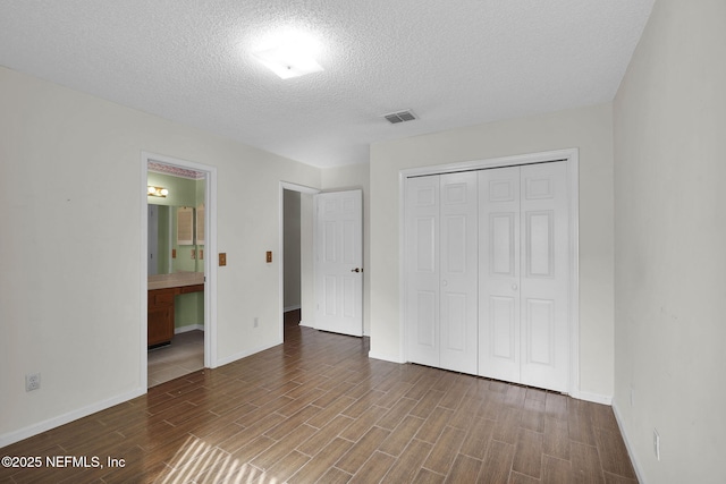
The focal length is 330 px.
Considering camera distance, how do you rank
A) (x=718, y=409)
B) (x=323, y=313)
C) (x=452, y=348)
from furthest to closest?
(x=323, y=313)
(x=452, y=348)
(x=718, y=409)

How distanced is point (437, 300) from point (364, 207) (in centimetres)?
190

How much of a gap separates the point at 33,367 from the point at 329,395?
223cm

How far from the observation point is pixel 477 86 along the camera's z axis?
8.49 feet

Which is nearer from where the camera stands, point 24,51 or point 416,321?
point 24,51

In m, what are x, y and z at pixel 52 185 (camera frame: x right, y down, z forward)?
(-2.35, -0.43, 2.52)

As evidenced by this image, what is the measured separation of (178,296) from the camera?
16.8 feet

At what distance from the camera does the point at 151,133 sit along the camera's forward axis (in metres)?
3.15

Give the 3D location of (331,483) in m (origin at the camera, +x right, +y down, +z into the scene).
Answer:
(-0.18, 1.39, 1.91)

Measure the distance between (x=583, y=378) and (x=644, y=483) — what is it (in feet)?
3.79

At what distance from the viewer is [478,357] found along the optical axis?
3.43 meters

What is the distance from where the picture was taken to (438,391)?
3115mm

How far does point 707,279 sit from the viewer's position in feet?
3.66

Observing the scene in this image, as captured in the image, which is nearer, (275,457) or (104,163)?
(275,457)

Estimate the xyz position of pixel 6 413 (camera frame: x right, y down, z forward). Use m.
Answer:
(-2.44, 1.17, 2.27)

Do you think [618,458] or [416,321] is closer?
[618,458]

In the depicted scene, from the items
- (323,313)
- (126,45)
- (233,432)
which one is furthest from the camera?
(323,313)

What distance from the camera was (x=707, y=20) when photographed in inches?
43.7

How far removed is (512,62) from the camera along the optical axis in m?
2.25

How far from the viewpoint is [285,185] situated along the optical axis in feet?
15.4

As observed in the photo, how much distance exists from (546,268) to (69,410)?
4152 millimetres

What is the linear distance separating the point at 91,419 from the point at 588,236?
434 centimetres

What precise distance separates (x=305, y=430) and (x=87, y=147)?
284cm
